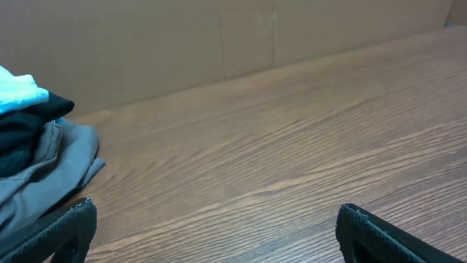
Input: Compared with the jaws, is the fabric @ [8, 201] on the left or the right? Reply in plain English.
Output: Relative to my fingers, the fabric @ [8, 201] is on my left.
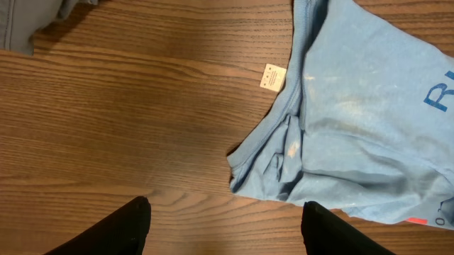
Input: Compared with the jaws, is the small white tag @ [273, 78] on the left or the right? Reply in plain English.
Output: Relative to my fingers, the small white tag @ [273, 78] is on my right.
